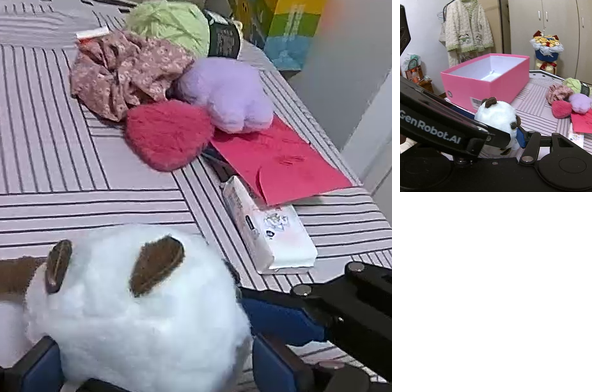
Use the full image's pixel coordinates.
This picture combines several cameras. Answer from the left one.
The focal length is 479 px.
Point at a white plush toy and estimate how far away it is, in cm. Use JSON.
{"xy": [143, 325], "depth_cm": 14.4}
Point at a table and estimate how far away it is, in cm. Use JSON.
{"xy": [86, 197], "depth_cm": 32.9}
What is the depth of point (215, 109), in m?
0.360
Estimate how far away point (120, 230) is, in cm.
17.1
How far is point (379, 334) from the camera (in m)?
0.149
